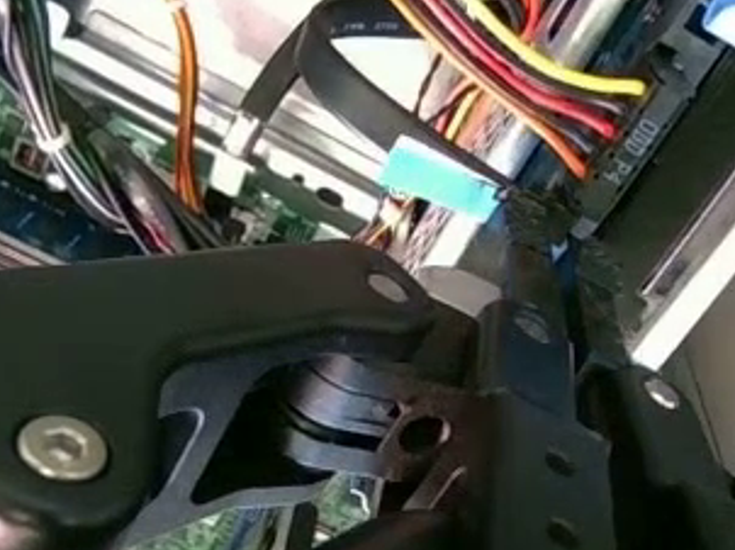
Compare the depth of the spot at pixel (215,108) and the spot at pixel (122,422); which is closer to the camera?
the spot at pixel (122,422)
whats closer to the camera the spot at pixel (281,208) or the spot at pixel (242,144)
the spot at pixel (242,144)
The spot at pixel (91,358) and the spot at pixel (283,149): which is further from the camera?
the spot at pixel (283,149)
